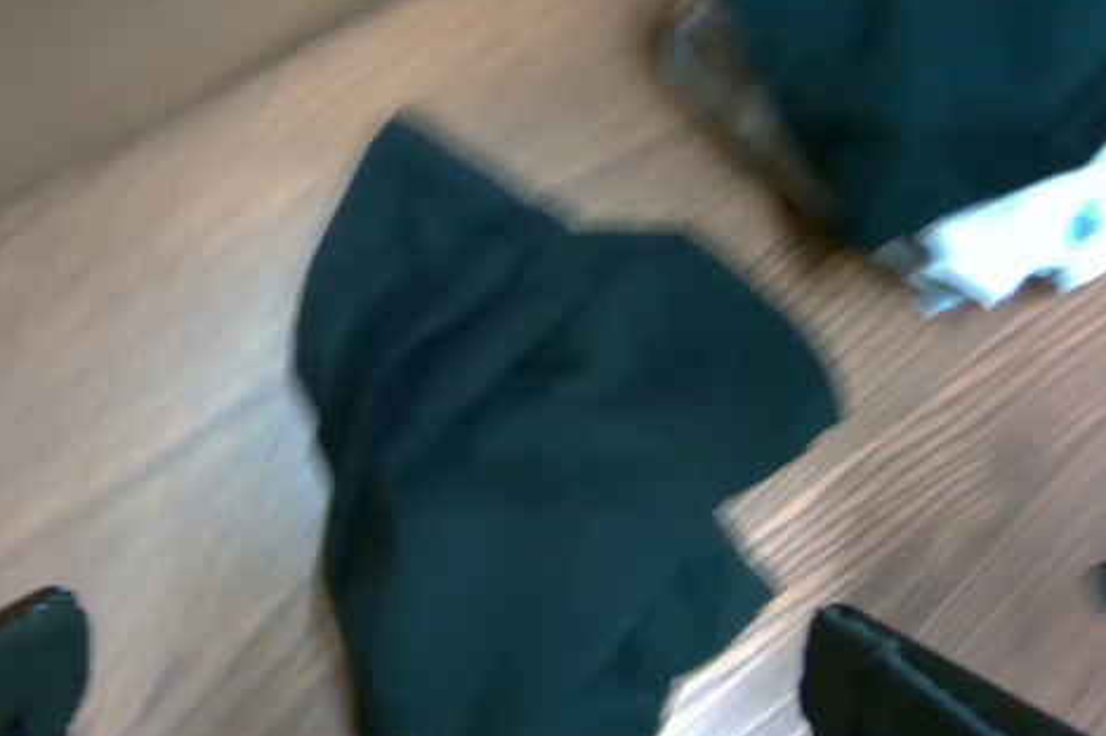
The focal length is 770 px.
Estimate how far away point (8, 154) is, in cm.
38.0
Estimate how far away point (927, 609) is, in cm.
40.7
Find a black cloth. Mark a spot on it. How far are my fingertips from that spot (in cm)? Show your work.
Where the fingertips would meet: pixel (443, 631), depth: about 9.5 cm
Black cloth: pixel (560, 380), depth: about 39.6 cm
Forward = object depth - fingertip depth = 39.6 - 9.5 = 30.1 cm
Right of the fingertips: about 5.7 cm
Down from the fingertips: about -2.3 cm
Total distance = sqrt(forward^2 + right^2 + down^2) = sqrt(30.1^2 + 5.7^2 + (-2.3)^2) = 30.7 cm
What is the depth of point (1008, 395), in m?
0.44
